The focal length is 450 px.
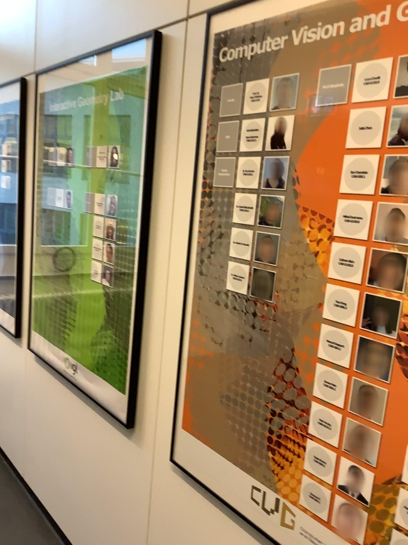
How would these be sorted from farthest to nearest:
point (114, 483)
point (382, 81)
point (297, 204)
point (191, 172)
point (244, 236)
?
1. point (114, 483)
2. point (191, 172)
3. point (244, 236)
4. point (297, 204)
5. point (382, 81)

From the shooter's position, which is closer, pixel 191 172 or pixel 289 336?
pixel 289 336

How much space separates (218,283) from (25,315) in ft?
4.85

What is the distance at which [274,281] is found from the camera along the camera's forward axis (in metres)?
1.07

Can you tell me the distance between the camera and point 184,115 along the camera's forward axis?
4.40 feet

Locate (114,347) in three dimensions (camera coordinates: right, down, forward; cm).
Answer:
(-32, 29, 165)

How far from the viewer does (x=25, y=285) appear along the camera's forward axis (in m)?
2.28

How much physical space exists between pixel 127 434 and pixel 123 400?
0.13m

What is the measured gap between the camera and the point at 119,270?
1632mm

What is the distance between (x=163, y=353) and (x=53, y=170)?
106 cm

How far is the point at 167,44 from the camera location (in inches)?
55.0

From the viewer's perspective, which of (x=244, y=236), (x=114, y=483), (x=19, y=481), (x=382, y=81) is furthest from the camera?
(x=19, y=481)

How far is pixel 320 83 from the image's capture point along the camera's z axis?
37.3 inches

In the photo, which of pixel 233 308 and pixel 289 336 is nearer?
pixel 289 336

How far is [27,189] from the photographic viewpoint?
2.19 m

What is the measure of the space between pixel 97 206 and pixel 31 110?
835 mm

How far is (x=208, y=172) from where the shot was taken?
1219mm

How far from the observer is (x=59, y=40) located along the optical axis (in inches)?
77.3

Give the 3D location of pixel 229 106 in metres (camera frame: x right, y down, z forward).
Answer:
(0.07, -0.41, 1.16)

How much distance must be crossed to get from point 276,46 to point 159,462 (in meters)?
1.28

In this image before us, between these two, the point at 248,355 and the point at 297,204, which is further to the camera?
the point at 248,355

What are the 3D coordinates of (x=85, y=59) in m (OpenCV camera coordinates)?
(-0.47, -0.82, 1.79)

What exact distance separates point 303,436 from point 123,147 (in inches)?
43.1
